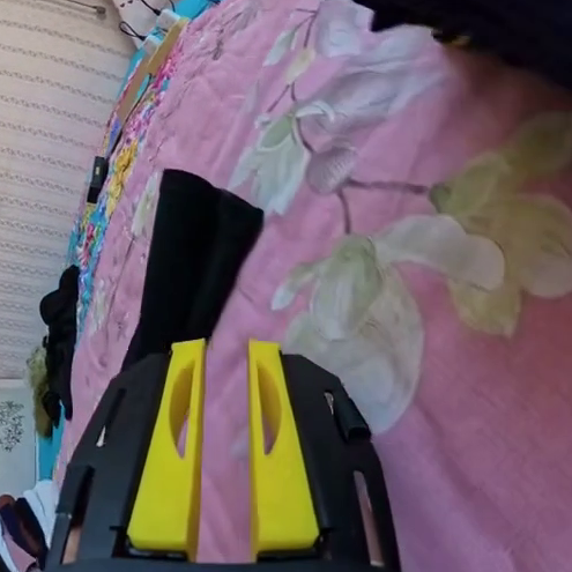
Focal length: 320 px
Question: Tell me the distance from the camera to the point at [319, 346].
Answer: 5.4in

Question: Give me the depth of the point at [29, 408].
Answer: 52.1in

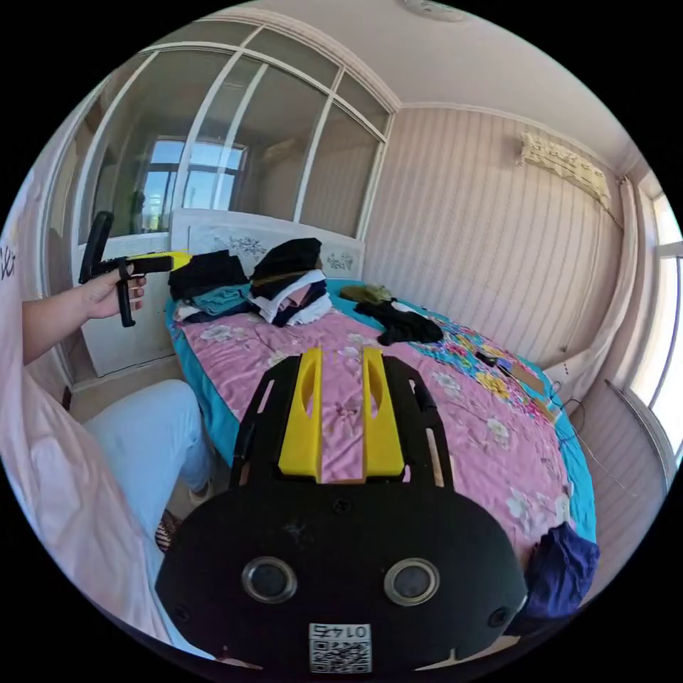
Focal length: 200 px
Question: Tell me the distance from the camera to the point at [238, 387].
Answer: 17.1in

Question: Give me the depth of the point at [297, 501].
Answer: 1.7in

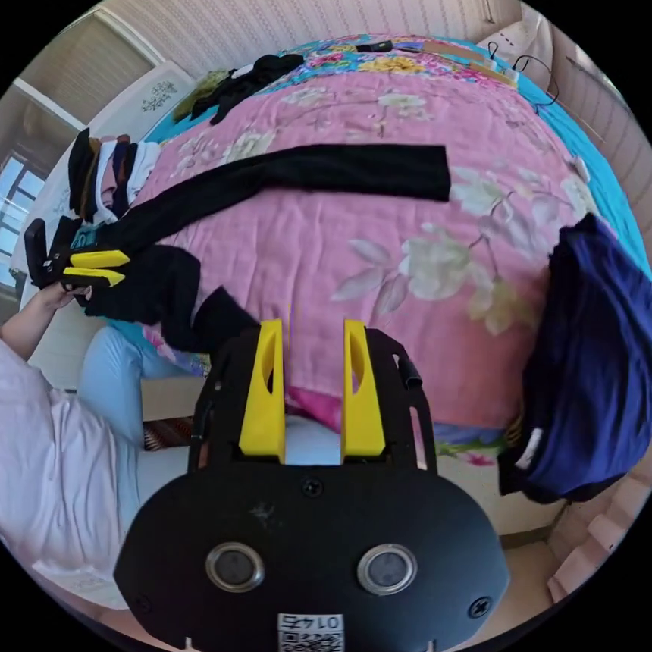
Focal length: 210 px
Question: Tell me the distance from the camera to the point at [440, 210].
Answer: 7.5in

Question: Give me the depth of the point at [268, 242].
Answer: 9.4in

